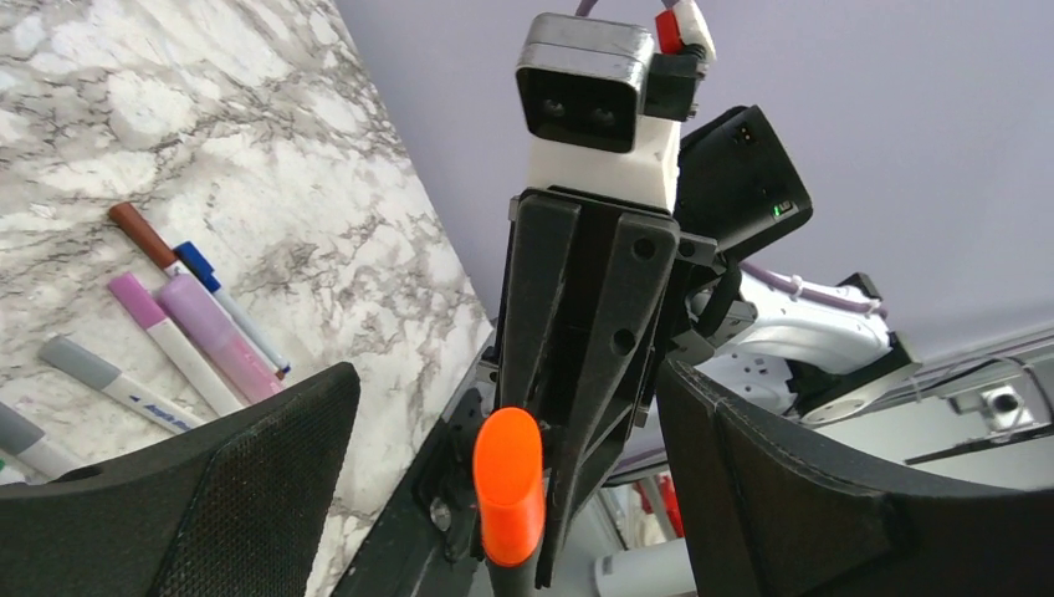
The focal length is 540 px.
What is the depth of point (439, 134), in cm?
74.6
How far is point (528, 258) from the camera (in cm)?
19.3
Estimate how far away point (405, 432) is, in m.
0.498
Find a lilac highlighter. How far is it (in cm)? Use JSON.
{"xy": [184, 299], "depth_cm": 30.7}
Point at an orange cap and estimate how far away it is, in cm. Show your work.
Pixel: (506, 459)
Opposite edges: (477, 489), (542, 484)
Size in the image = √((542 − 477)² + (489 − 484)²) = 65 px
Real size ≈ 1.5 cm
Distance from the camera = focal length × real size / size in the image = 540 × 1.5 / 65 = 12.5 cm
